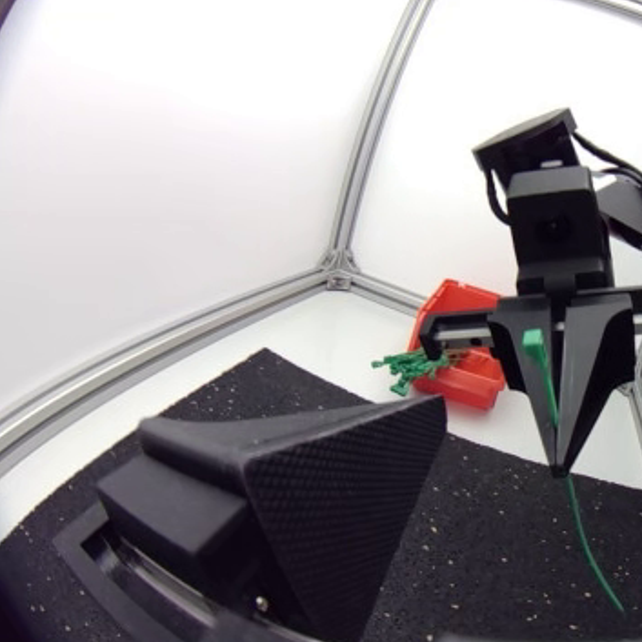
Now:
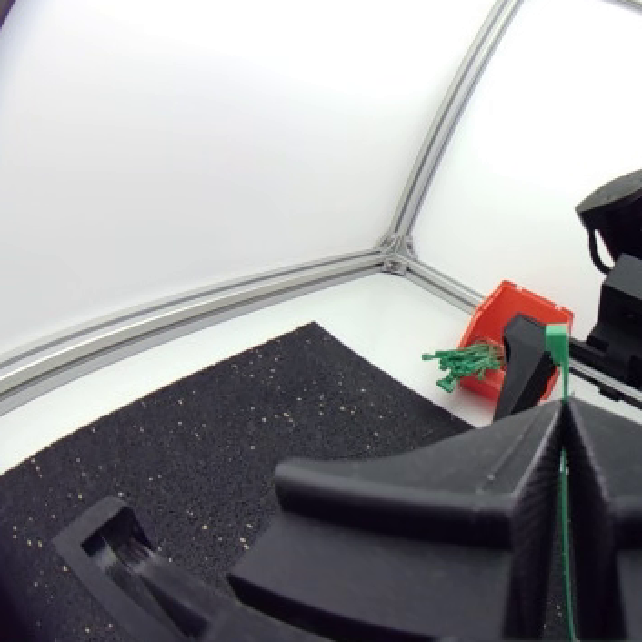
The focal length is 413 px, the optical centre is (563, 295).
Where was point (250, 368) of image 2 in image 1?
[208, 402]
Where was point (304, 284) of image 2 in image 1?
[252, 312]
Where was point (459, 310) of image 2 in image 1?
[407, 316]
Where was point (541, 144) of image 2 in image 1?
[466, 139]
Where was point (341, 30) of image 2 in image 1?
[256, 52]
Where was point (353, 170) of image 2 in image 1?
[285, 190]
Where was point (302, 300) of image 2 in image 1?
[252, 329]
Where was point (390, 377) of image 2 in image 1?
[345, 391]
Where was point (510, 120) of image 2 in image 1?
[433, 120]
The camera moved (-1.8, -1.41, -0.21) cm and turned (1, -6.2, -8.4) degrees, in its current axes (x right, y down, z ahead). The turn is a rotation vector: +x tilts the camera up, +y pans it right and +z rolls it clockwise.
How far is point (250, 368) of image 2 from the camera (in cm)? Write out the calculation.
Same point in image 1: (208, 402)
Lens distortion: too large to triangulate
Depth ≈ 37.1 cm
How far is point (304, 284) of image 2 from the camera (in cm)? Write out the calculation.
Same point in image 1: (252, 312)
Lens distortion: too large to triangulate
Depth ≈ 59.5 cm
